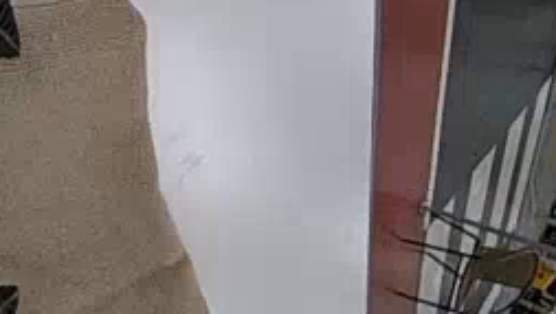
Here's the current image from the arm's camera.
Is it pixel 319,137 or pixel 58,75 that's closer to the camera?

Pixel 58,75 is nearer the lens.

Checking: how far is pixel 295,69 from my camera right now in millimetres?

Somewhere near 463 millimeters.

At what distance from the camera does pixel 45,99 appear in millimetres?

Around 252 millimeters.

